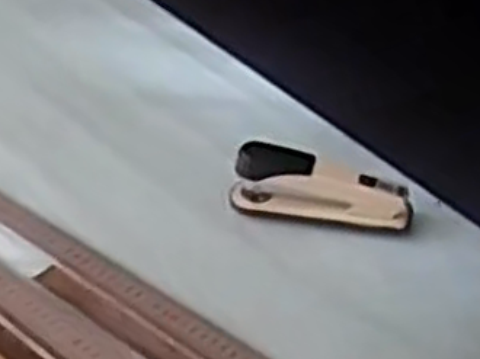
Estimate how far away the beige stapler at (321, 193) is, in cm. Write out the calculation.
Endpoints: (230, 188), (414, 211)
Actual size ≈ 15.4 cm
Size in the image = √((414 - 230)² + (211 - 188)²) = 185 px
Focal length ≈ 1080 px
Depth = focal length · actual size / size in the image = 1080 · 15.4 / 185 = 89.9 cm
